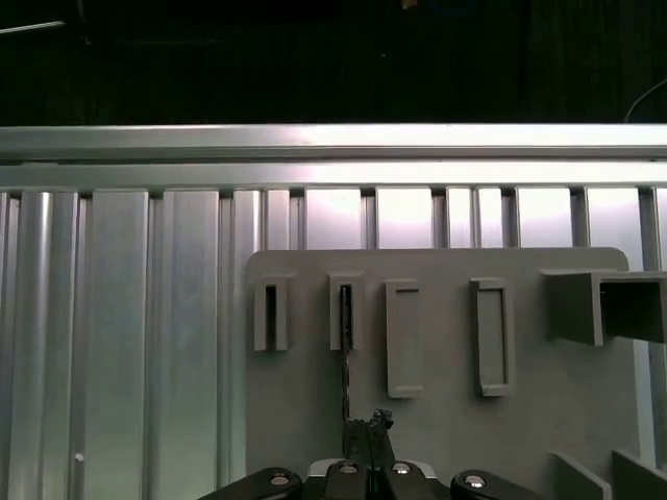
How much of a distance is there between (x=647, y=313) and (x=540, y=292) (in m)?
0.047

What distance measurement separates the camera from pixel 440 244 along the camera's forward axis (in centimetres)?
23.1

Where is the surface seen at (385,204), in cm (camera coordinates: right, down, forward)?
(2.9, -2.8, 22.9)

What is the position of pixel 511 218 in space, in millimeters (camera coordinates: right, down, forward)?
(101, -21, 233)

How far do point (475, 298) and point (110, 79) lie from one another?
1115 millimetres

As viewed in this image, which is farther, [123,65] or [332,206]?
[123,65]

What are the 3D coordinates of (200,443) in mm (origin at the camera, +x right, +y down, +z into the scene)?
(-71, 101, 221)

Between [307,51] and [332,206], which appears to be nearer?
[332,206]

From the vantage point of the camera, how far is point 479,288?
0.692 ft

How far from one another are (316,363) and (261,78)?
3.135ft

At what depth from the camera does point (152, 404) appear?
0.221 meters

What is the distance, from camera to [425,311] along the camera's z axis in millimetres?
219

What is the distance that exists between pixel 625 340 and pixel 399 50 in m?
0.986

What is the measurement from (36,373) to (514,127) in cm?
29.6

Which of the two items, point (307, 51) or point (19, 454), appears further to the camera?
point (307, 51)

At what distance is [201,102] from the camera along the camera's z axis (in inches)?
39.89

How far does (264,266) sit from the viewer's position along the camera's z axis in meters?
0.221

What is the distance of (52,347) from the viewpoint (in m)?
0.221

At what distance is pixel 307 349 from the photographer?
0.714ft

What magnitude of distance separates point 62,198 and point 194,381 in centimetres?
12.4

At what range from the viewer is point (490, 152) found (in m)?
0.234
